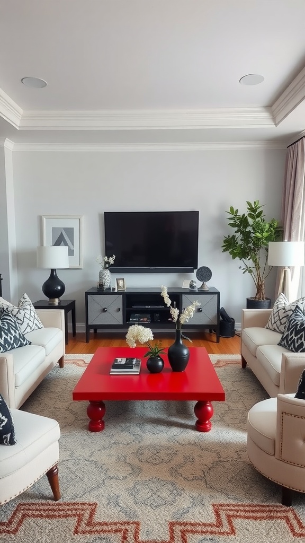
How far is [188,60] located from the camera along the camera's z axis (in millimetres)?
2867

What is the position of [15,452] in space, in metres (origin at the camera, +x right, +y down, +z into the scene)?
(-0.59, 0.78, 1.51)

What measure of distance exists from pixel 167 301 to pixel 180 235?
248 cm

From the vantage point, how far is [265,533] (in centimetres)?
153

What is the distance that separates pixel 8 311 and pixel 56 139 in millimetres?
2476

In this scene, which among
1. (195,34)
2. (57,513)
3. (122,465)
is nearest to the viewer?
(57,513)

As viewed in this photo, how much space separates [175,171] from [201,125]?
0.85m

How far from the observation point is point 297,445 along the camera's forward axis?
162cm

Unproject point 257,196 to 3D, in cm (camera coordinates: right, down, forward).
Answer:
(143, -102, 477)

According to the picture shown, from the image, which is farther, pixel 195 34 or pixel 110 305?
pixel 110 305

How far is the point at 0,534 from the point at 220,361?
103 inches

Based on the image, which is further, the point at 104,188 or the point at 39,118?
the point at 104,188

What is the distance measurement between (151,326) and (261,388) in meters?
1.79

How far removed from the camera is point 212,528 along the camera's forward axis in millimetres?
1551

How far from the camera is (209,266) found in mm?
4840

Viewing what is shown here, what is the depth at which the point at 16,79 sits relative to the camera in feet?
10.5

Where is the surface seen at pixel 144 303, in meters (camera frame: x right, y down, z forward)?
(-0.10, 0.43, 4.72)

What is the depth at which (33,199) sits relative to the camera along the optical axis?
15.8 ft

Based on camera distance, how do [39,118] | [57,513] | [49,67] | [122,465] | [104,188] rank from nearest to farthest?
[57,513], [122,465], [49,67], [39,118], [104,188]

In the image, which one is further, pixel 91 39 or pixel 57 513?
pixel 91 39

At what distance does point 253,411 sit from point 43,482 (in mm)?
1196

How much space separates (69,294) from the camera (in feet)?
16.1

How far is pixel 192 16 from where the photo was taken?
7.54 ft
